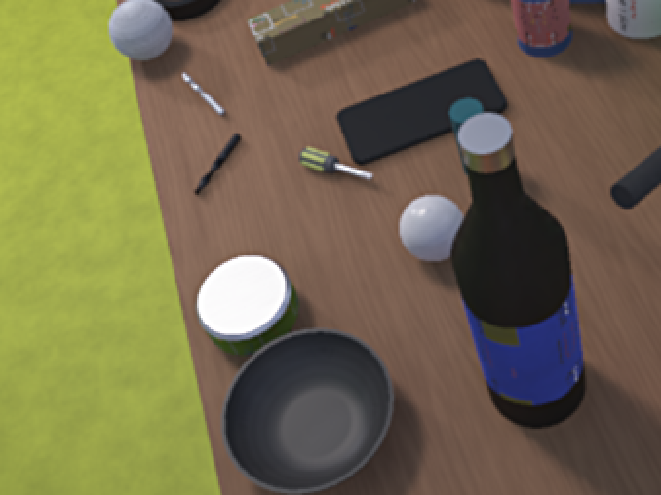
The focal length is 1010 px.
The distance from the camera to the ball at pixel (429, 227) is 33.3 in.
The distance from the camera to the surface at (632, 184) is 28.8 in.
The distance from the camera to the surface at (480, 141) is 22.0 in.
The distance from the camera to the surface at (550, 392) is 28.9 in.
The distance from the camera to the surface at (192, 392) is 77.3 in.
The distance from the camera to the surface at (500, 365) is 27.9 in.
